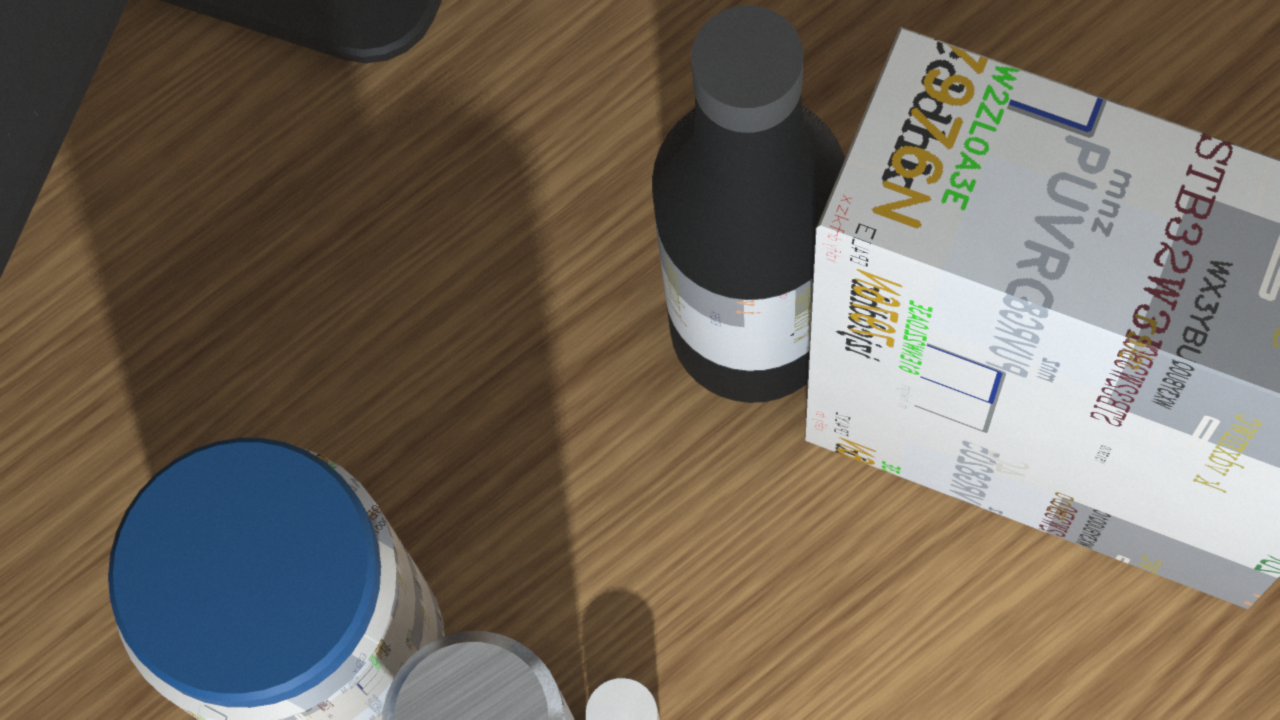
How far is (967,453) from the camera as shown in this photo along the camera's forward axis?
795 millimetres

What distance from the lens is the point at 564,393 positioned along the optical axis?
0.871m

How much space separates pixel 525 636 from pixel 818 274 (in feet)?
0.713

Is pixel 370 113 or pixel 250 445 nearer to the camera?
pixel 250 445

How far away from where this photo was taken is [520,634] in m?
0.847

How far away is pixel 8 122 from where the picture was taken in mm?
780

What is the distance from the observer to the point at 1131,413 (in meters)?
0.693

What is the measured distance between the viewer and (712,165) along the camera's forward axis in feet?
2.293

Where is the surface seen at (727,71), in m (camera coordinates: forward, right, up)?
(0.654, 0.023, 0.077)

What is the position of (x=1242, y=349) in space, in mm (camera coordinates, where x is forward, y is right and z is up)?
(637, 157, 3)

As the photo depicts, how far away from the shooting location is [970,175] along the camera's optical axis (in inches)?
25.81

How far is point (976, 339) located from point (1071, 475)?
10.4 cm

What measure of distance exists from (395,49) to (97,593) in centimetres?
22.6

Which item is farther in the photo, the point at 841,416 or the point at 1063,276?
the point at 841,416

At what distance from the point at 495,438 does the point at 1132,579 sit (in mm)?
227

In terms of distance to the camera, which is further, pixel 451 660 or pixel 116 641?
pixel 116 641

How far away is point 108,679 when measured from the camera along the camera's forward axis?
84.9 centimetres
